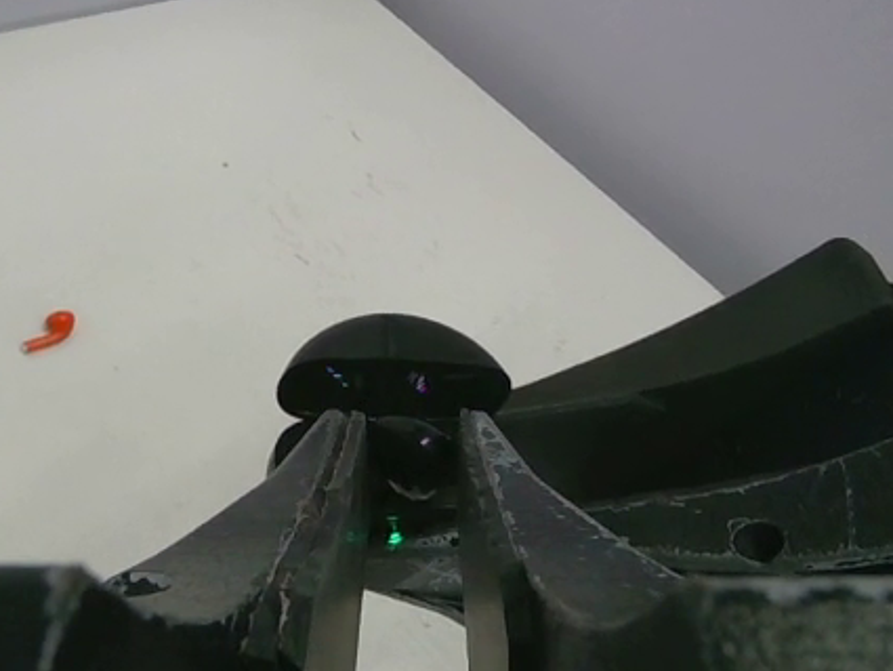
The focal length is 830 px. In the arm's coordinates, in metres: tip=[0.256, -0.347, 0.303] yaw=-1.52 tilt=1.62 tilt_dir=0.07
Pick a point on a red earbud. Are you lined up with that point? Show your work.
Red earbud: pixel (61, 320)
Spot straight below the gripper: (397, 454)
Error right in the picture ≈ -0.121 m
Error up in the picture ≈ 0.223 m
Picture right, in the arm's axes = (cos(yaw), sin(yaw)) = (cos(-1.52), sin(-1.52)) = (0.051, -0.999)
Picture up, in the arm's axes = (-sin(yaw), cos(yaw)) = (0.999, 0.051)
Move = error right × picture right + error up × picture up = -0.121 × (0.051, -0.999) + 0.223 × (0.999, 0.051) = (0.217, 0.132) m
Target = tip + move = (0.256, -0.347) + (0.217, 0.132) = (0.473, -0.215) m
Length of the move = √(0.217² + 0.132²) = 0.254 m
Lined up (within 0.02 m)? 0.254 ≥ 0.02, so no
